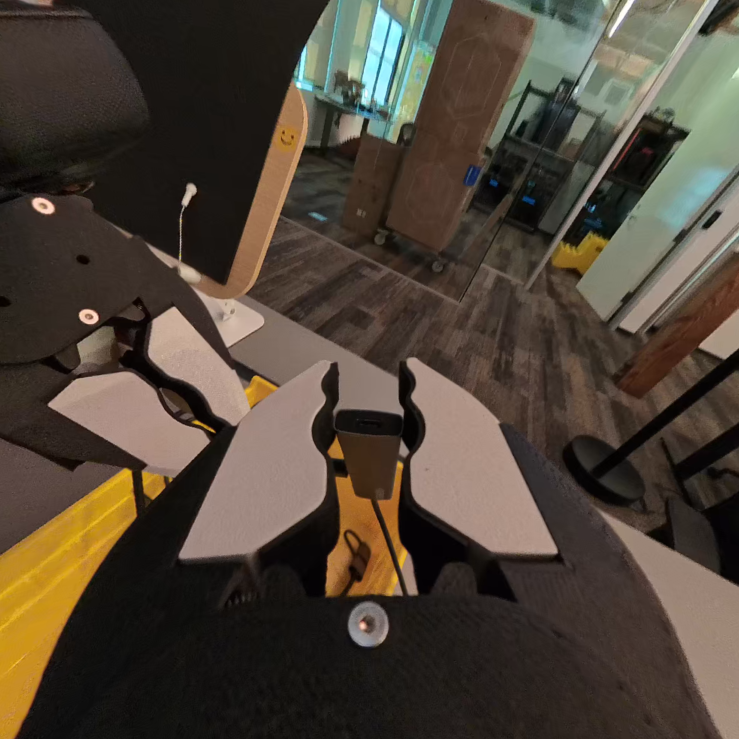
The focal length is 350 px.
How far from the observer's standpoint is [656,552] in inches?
21.06

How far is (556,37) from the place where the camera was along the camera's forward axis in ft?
15.639

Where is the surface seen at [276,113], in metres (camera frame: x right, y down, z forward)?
(-0.092, -0.252, 0.354)

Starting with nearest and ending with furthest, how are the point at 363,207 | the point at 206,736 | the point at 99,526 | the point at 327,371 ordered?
1. the point at 206,736
2. the point at 327,371
3. the point at 99,526
4. the point at 363,207

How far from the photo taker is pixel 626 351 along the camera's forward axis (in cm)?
320.9

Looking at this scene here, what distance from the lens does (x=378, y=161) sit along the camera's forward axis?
3000mm

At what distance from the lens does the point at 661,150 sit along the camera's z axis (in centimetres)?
437.6

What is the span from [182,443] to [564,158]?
249.14 inches

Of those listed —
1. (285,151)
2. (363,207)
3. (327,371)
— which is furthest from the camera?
(363,207)

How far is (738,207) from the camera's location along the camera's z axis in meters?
2.829

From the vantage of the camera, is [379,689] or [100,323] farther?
[100,323]

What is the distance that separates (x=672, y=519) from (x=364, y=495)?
2.855 feet

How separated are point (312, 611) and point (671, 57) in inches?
161.81

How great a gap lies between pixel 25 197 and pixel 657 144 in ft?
20.429

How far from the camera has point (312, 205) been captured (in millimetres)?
3556

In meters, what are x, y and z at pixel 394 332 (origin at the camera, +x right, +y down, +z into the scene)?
(0.151, -0.223, 2.160)

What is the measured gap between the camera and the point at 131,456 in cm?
13.9

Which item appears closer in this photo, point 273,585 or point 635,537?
point 273,585

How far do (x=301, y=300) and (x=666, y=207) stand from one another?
3.708 metres

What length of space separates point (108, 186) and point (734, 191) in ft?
13.657

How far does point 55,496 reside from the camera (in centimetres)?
31.4

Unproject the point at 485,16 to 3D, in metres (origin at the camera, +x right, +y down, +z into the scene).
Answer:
(0.717, -2.183, 2.233)

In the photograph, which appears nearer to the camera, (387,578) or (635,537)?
(387,578)
